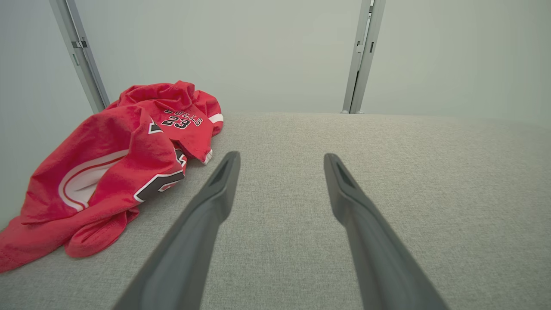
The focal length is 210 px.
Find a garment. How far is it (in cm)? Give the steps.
Pixel: (117, 162)
Endpoints: (67, 137), (135, 217)
Apparent span = √((135 − 67)² + (217 − 137)²) = 105 px
True span ≈ 10.7 cm
Depth = focal length × true span ÷ apparent span = 210 × 10.7 ÷ 105 = 21.4 cm
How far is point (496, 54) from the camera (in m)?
0.737
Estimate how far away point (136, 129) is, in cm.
21.1
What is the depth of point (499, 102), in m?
0.831
